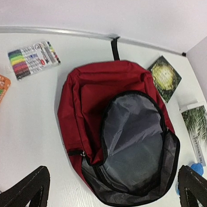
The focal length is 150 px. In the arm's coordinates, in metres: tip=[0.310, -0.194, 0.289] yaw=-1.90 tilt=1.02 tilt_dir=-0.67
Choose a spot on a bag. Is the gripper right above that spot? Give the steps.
Bag: pixel (88, 96)
Going straight down, the gripper lands at: (58, 170)
Gap right in the picture ~ 0.045 m
Gap up in the picture ~ 0.176 m
Picture right, in the arm's axes = (cos(yaw), sin(yaw)) = (cos(-1.90), sin(-1.90)) = (-0.323, -0.946)
Picture up, in the arm's axes = (-sin(yaw), cos(yaw)) = (0.946, -0.323)
Move = gap right * picture right + gap up * picture up = 0.045 * (-0.323, -0.946) + 0.176 * (0.946, -0.323) = (0.152, -0.099) m
New position = tip + move = (0.310, -0.194) + (0.152, -0.099) = (0.462, -0.293) m
Distance to move = sqrt(0.152**2 + (-0.099)**2) = 0.181 m
Lined up (within 0.02 m)? 0.181 >= 0.02, so no
